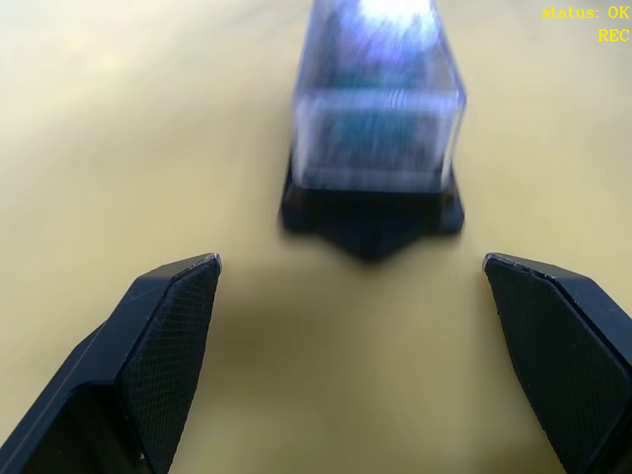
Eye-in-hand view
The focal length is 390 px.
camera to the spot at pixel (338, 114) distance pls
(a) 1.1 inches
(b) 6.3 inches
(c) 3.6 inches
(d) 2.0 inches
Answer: (c)
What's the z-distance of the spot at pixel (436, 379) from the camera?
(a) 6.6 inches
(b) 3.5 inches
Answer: (b)
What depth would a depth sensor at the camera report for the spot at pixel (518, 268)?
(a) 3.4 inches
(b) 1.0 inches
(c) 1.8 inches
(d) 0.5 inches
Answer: (a)
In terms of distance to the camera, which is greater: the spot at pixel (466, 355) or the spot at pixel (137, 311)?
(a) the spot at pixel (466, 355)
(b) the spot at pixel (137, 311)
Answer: (a)
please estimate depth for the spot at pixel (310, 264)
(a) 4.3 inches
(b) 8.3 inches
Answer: (a)
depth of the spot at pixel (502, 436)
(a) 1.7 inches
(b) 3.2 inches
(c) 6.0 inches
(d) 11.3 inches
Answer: (b)
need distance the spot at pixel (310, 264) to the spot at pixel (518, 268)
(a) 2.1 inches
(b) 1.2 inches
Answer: (a)
